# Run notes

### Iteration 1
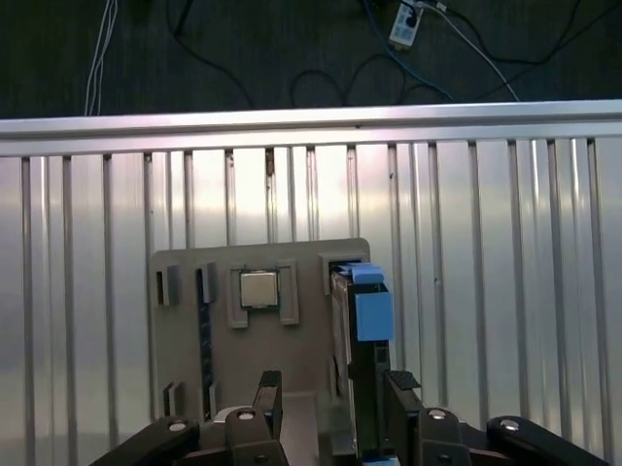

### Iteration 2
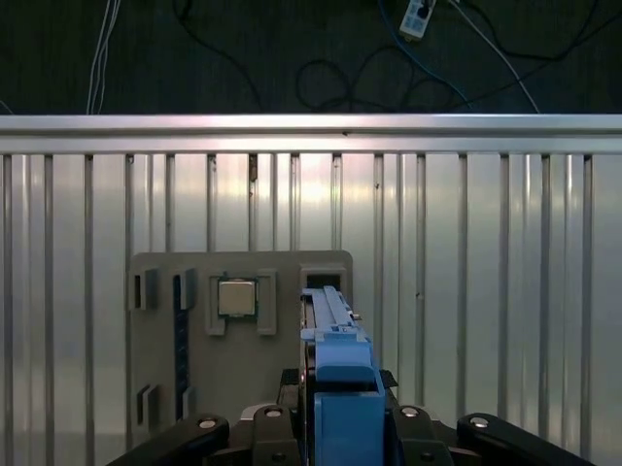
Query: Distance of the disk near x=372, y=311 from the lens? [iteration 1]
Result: 21.3 centimeters
